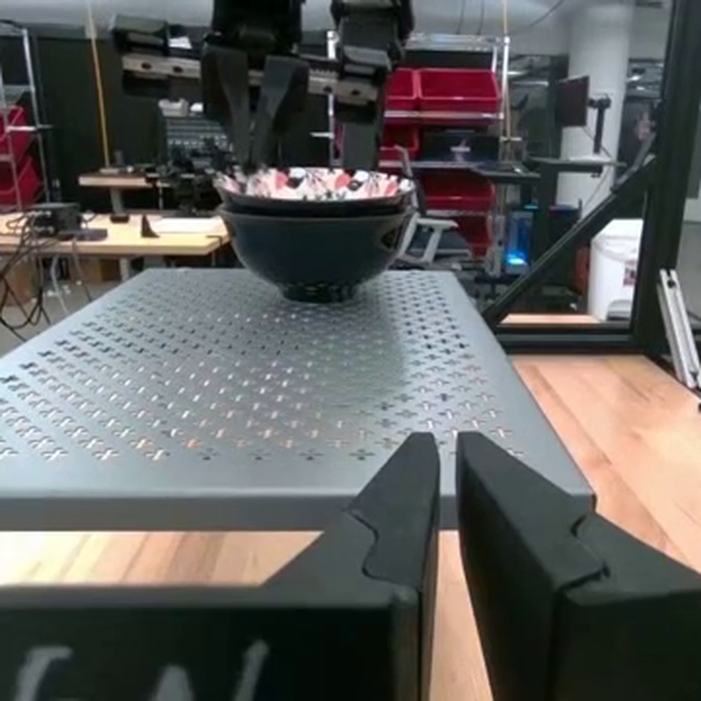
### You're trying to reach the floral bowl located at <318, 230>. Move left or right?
Left.

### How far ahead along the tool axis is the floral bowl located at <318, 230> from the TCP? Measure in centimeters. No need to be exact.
Approx. 24 centimeters.

